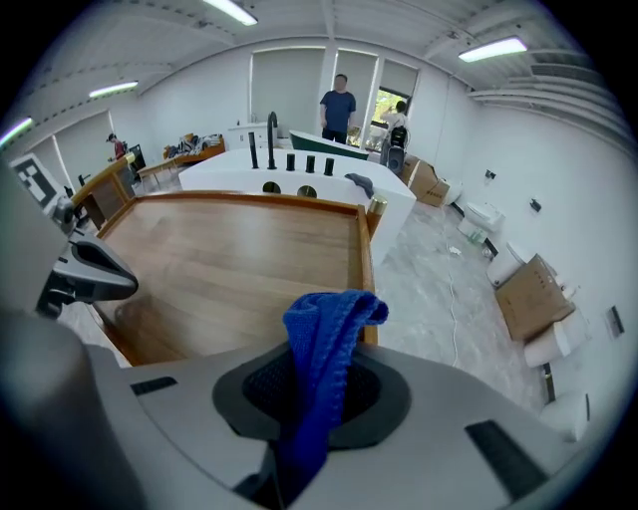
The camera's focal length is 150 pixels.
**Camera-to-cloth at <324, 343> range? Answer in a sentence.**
From the lens, the cloth at <324, 343> is about 0.08 m away.

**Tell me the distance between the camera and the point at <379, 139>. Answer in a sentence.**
The estimated depth of the point at <379, 139> from the camera is 2.79 m.

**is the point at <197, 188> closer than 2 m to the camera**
yep

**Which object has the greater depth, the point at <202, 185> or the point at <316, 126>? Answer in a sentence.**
Checking the point at <202, 185> against the point at <316, 126>, the farther from the camera turns out to be the point at <316, 126>.

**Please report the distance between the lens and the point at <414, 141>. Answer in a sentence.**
The point at <414, 141> lies at roughly 2.43 m from the camera.

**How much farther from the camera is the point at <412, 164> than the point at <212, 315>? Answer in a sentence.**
The extra depth of the point at <412, 164> over the point at <212, 315> is 1.92 m.

